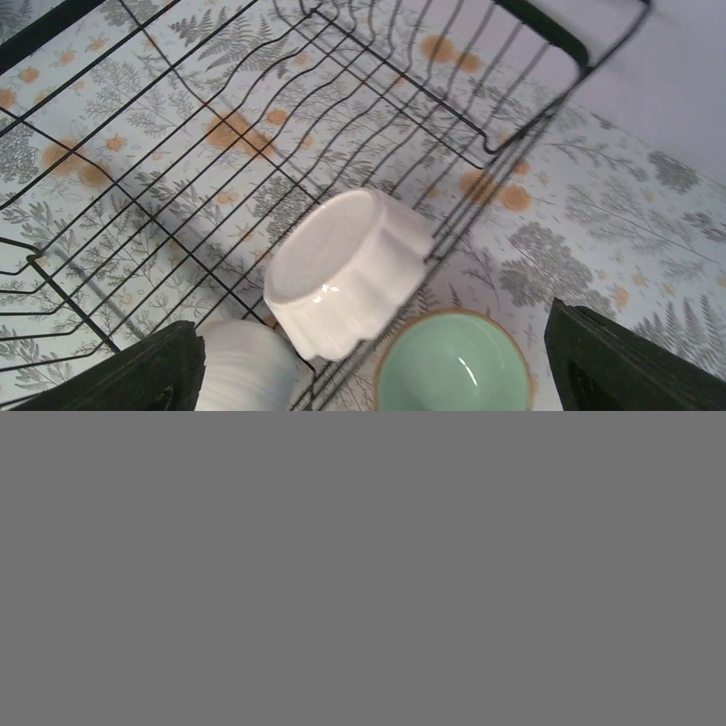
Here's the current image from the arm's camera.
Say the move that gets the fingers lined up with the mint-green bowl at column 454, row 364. right by 2.8 in; down by 7.2 in
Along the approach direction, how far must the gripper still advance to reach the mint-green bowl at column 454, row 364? 6.1 in
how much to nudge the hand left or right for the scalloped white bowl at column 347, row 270 left by 0.6 in
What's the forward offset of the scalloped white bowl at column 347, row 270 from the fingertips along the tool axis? 4.6 in
